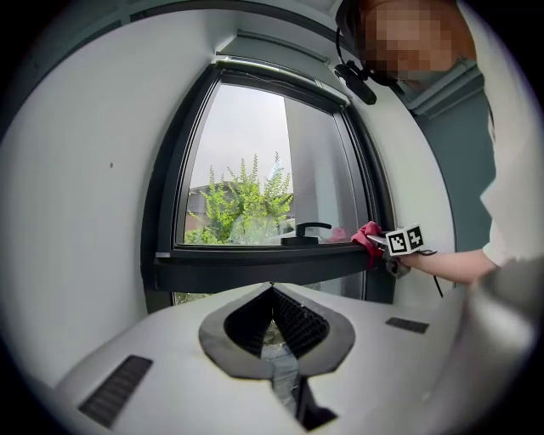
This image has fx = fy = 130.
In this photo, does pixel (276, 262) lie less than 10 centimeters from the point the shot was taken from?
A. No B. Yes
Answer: A.
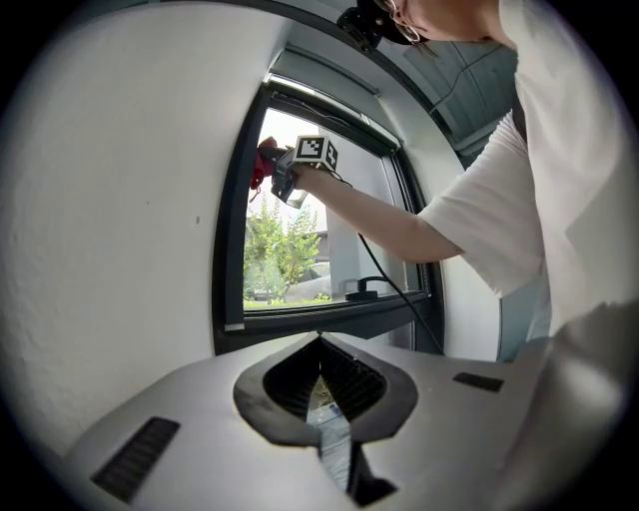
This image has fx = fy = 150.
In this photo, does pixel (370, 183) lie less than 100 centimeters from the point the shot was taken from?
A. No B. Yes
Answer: B.
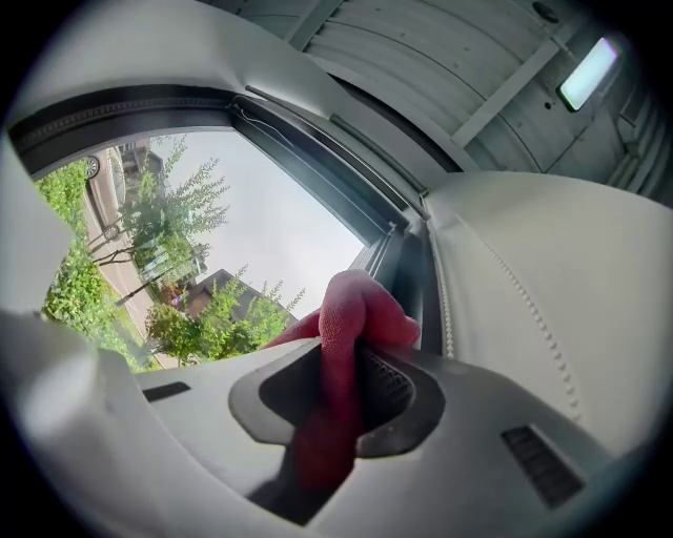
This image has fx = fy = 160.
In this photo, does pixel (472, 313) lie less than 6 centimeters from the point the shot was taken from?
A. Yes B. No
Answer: B.
